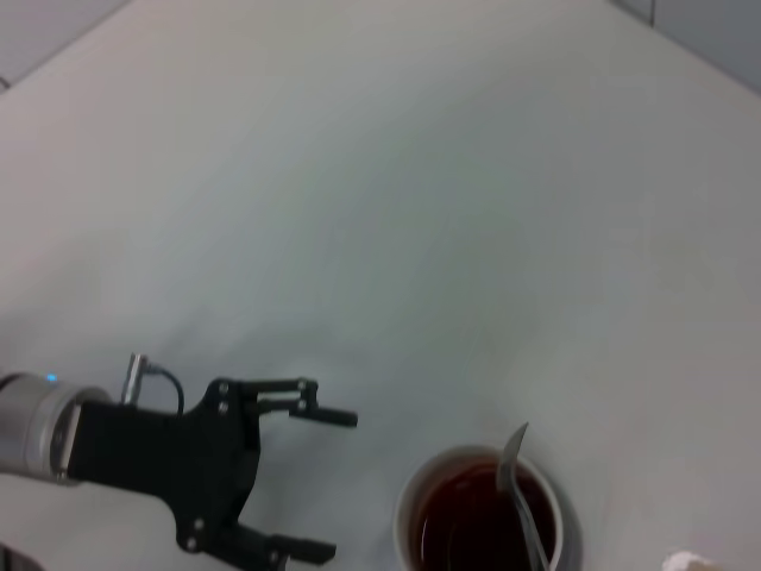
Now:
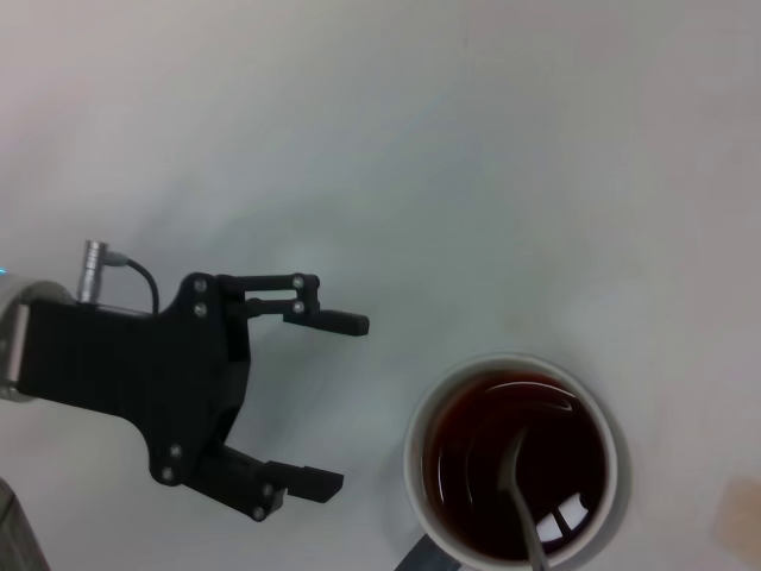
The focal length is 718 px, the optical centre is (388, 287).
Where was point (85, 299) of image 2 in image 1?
[127, 400]
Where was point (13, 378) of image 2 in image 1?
[65, 466]
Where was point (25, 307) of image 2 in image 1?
[78, 407]
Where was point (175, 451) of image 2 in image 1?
[198, 524]
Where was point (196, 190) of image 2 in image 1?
[214, 310]
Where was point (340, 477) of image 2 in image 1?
[333, 547]
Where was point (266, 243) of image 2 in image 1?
[273, 353]
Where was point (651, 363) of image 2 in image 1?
[593, 450]
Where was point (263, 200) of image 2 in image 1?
[270, 317]
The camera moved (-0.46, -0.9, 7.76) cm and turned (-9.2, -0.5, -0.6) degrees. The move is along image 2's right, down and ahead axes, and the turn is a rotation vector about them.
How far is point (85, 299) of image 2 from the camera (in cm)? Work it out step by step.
In image 1: (127, 400)
Lens distortion: small
Without the rotation = (127, 400) rotated by (9.2, 0.5, 0.6) degrees = (137, 281)
Shift in x = 137 - 85 = 52 px
Pixels from centre = 137 - 388 = -251 px
Depth = (focal length * move right - pixels from centre * move ahead) / shift = (718 * (-0.46) - (-251) * 7.76) / 52 = (-330.28 - (-1947.76)) / 52 = 1617.48 / 52 = 31.1 cm
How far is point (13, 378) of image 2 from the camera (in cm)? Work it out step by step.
In image 1: (65, 466)
Lens distortion: small
Without the rotation = (65, 466) rotated by (9.2, 0.5, 0.6) degrees = (80, 344)
Shift in x = 80 - 13 = 67 px
Pixels from centre = 80 - 388 = -308 px
Depth = (focal length * move right - pixels from centre * move ahead) / shift = (718 * (-0.46) - (-308) * 7.76) / 67 = (-330.28 - (-2390.08)) / 67 = 2059.8 / 67 = 30.7 cm
